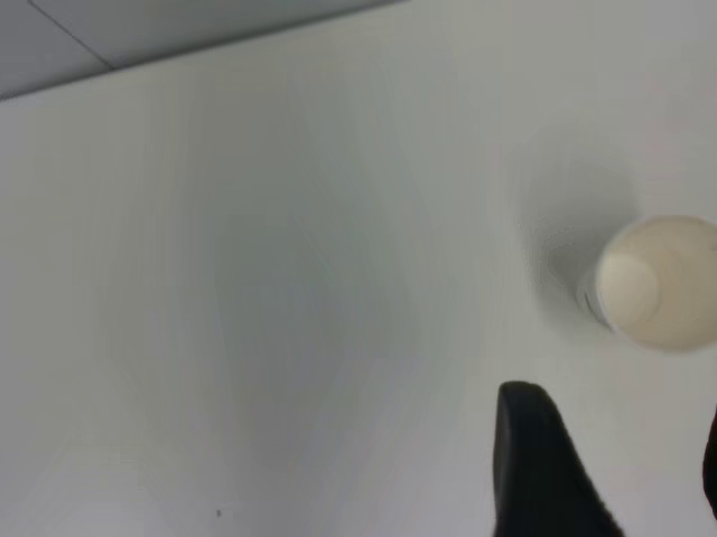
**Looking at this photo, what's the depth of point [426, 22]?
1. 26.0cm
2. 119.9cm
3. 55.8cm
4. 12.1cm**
3

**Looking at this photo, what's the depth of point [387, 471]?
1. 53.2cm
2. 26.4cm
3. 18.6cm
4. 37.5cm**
1

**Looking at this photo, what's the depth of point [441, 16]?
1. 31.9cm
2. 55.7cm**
2

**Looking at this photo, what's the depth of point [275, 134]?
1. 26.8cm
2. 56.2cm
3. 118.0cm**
2

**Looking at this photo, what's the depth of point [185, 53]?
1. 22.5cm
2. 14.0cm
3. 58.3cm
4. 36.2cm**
3

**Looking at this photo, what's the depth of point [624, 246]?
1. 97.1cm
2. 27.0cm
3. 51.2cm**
3

